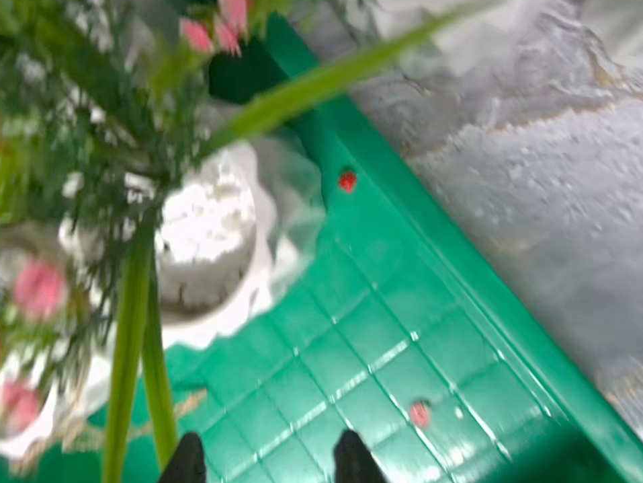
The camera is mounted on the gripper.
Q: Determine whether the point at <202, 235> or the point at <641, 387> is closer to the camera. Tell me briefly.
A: The point at <202, 235> is in front.
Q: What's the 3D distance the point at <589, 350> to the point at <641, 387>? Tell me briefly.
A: Best guess: 0.023 m.
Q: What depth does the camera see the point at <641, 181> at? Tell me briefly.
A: Somewhere near 0.199 m.
